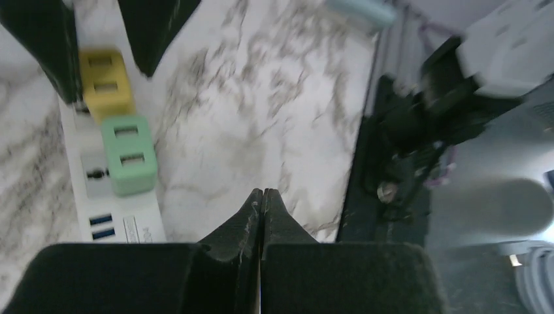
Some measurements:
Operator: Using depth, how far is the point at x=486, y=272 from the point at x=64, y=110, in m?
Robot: About 0.506 m.
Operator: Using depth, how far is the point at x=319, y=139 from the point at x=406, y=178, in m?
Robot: About 0.127 m.
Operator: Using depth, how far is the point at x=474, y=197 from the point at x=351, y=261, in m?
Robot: About 0.488 m.
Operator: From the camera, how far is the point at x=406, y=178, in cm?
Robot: About 35.9 cm.
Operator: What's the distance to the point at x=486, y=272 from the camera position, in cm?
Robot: About 37.9 cm.
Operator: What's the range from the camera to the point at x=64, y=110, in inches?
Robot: About 7.8 in.
